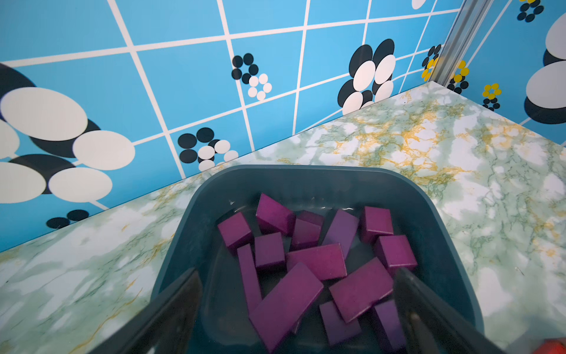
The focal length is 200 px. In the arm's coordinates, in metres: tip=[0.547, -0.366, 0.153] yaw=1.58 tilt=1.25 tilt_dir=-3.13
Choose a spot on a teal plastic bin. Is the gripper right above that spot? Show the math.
Teal plastic bin: at (306, 173)
Going straight down, the gripper lands at: (293, 315)
Error right in the picture ~ 0.016 m
Error up in the picture ~ 0.124 m
Picture right, in the arm's axes = (cos(yaw), sin(yaw)) = (cos(1.58), sin(1.58)) = (-0.009, 1.000)
Picture up, in the arm's axes = (-sin(yaw), cos(yaw)) = (-1.000, -0.009)
Move = error right * picture right + error up * picture up = 0.016 * (-0.009, 1.000) + 0.124 * (-1.000, -0.009) = (-0.124, 0.015) m
Goal = tip + move = (0.547, -0.366) + (-0.124, 0.015) = (0.423, -0.351) m
Length of the move = sqrt((-0.124)**2 + 0.015**2) = 0.125 m
Lined up (within 0.02 m)? 0.125 >= 0.02, so no
